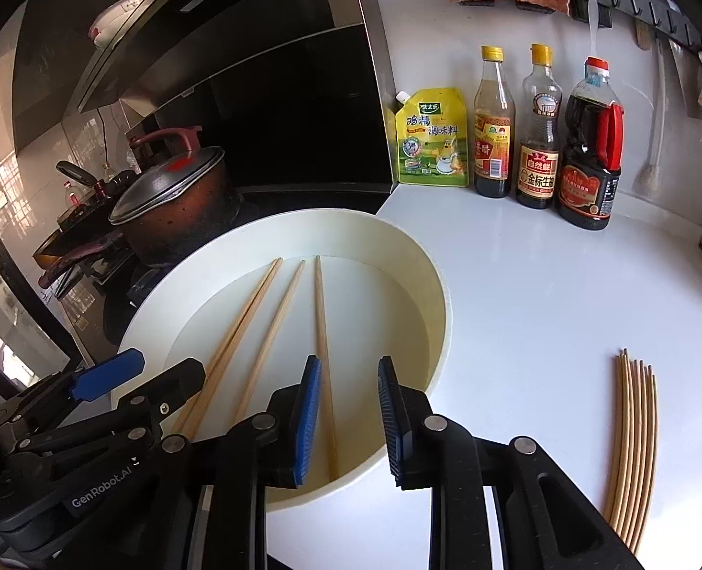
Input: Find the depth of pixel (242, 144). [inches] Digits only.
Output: 22.0
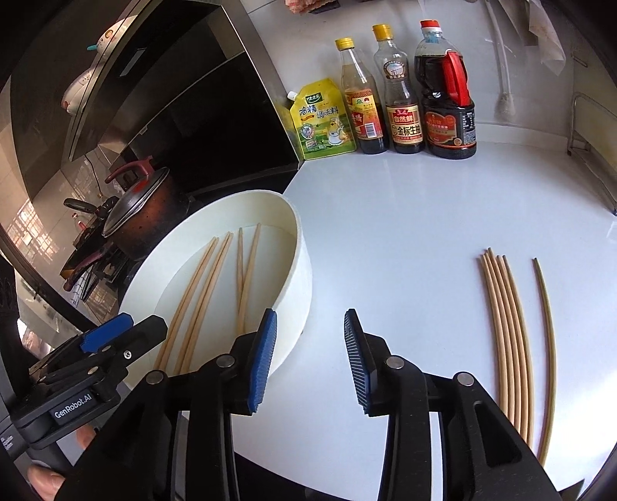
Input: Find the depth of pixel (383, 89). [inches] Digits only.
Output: 13.4
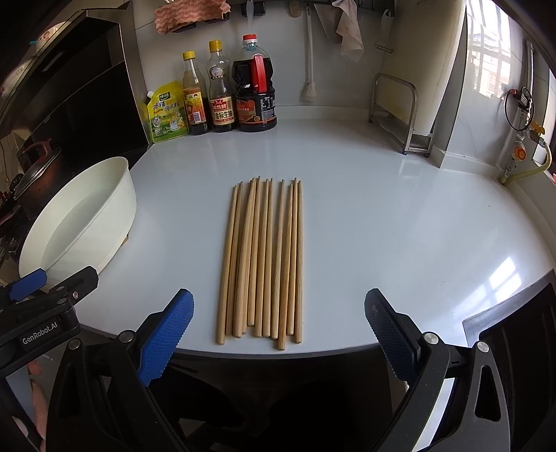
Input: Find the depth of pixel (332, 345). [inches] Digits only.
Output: 6.8
